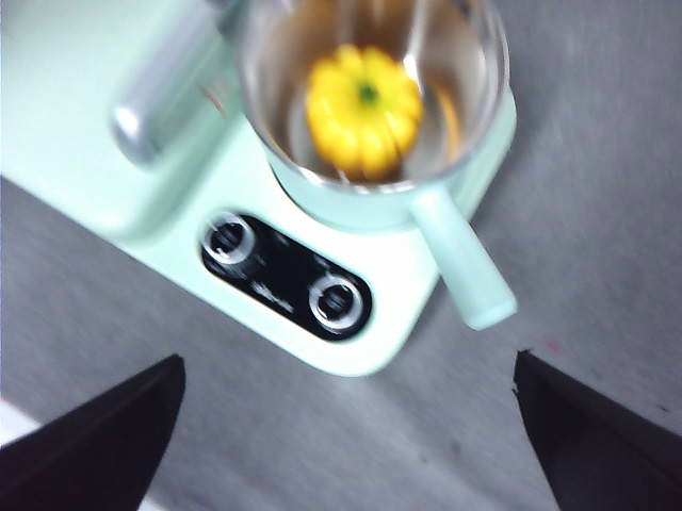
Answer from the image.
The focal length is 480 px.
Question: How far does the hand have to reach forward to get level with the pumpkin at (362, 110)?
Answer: 215 mm.

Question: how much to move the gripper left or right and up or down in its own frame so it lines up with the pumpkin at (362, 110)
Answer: Right: 8 mm, then up: 47 mm.

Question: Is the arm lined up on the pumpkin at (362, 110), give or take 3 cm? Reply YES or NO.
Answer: NO.

